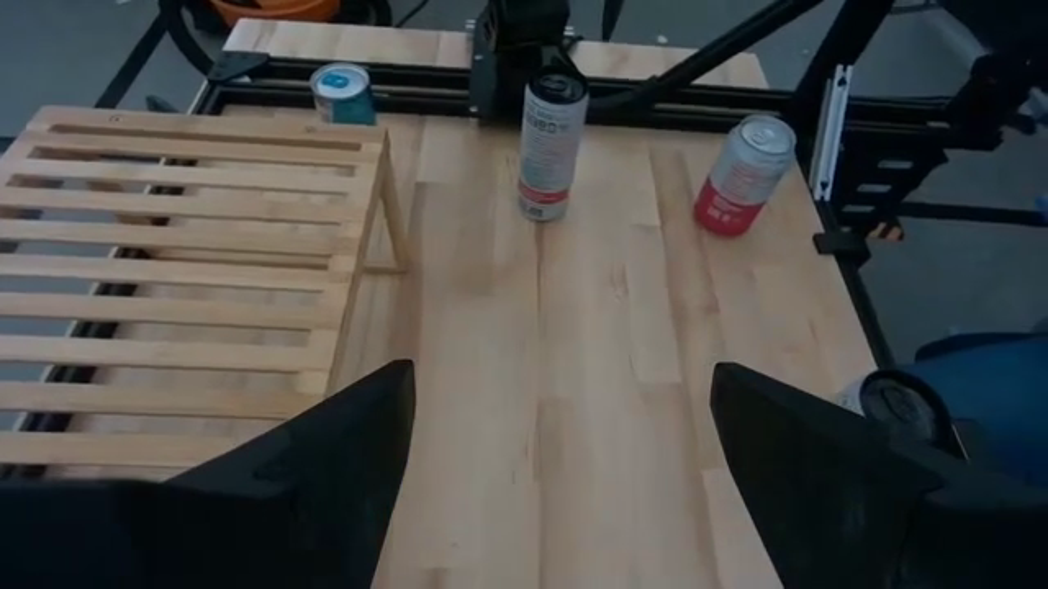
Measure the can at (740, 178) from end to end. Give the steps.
Physical span ≈ 12.6 cm
Edges: (708, 228), (779, 119)
Apparent span = √((779 - 708)² + (228 - 119)²) = 130 px
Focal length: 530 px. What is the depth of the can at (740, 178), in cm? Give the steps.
Depth = focal length · physical span / apparent span = 530 · 12.6 / 130 = 51.4 cm
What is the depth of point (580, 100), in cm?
45.8
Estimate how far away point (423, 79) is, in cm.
68.4
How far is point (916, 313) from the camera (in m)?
1.610
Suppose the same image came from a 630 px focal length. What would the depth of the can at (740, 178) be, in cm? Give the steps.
Depth = focal length · physical span / apparent span = 630 · 12.6 / 130 = 61.1 cm
